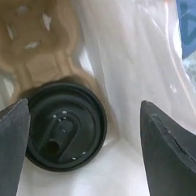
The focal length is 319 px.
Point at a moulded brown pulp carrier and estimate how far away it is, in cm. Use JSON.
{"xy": [23, 31], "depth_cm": 35.5}
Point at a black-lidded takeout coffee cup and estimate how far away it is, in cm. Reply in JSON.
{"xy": [64, 129], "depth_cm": 30.0}
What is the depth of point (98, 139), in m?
0.31
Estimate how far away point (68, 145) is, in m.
0.30
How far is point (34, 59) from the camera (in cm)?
35.2
